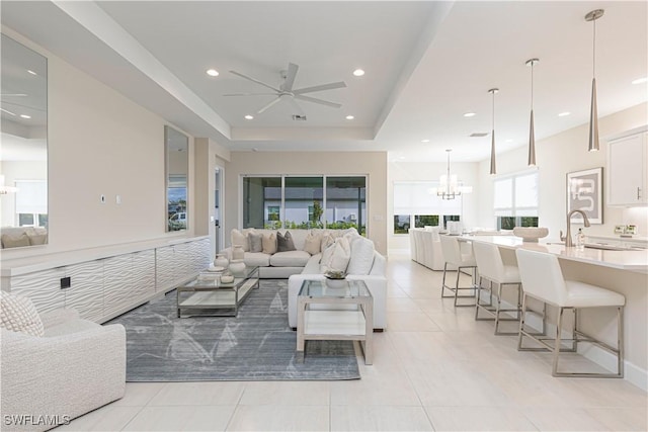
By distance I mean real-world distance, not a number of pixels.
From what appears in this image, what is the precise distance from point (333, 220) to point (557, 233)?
502 centimetres

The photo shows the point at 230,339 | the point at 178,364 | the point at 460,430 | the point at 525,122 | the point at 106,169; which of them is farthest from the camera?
the point at 525,122

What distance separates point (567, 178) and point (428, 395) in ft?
19.9

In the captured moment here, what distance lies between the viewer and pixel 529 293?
2.68 metres

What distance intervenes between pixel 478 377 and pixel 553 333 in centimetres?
122

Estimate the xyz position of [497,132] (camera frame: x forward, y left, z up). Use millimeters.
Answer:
(6270, -3484, 1686)

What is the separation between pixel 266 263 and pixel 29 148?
138 inches

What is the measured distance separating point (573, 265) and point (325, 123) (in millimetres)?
5123

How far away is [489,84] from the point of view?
156 inches

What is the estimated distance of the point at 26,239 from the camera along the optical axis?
2.85 m

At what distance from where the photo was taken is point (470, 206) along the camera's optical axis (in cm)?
1005

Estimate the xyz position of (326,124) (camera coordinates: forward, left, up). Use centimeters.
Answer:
(684, -6, 199)

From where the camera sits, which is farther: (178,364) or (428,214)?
(428,214)

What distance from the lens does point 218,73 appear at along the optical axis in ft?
13.9

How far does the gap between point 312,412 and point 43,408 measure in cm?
147

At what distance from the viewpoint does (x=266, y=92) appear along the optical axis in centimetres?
488

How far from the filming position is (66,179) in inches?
130

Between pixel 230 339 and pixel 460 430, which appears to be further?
pixel 230 339

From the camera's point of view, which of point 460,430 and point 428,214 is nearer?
point 460,430

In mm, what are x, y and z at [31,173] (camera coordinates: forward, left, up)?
(2902, 2713, 395)

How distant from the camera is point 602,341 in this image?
8.18ft

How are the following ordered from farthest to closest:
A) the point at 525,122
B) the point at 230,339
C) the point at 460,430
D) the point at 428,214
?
the point at 428,214 → the point at 525,122 → the point at 230,339 → the point at 460,430

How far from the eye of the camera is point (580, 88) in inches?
161
